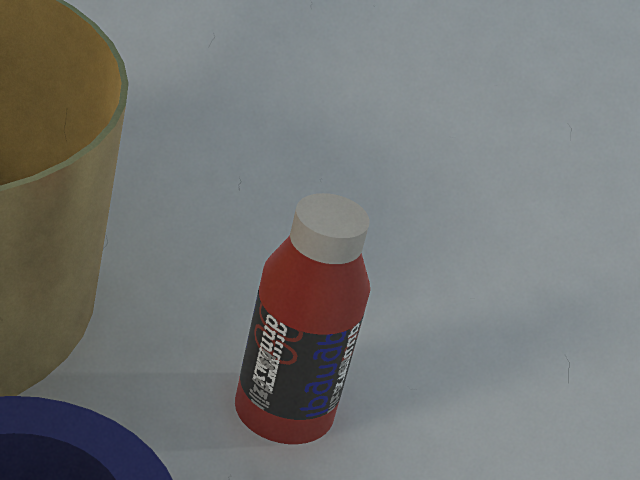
viewer distance to the bottle seen at (305, 323):
0.528 meters
pixel (38, 268)/pixel (530, 37) farther from lens:
pixel (530, 37)
pixel (342, 150) range from camera:
0.768 meters
camera depth of pixel (350, 346):
0.547 meters
the bottle seen at (305, 323) → pixel (350, 346) length:
0.029 meters
pixel (38, 268) to pixel (342, 150) dist:
0.284 meters
pixel (85, 32) z distance from camera:
0.596 meters
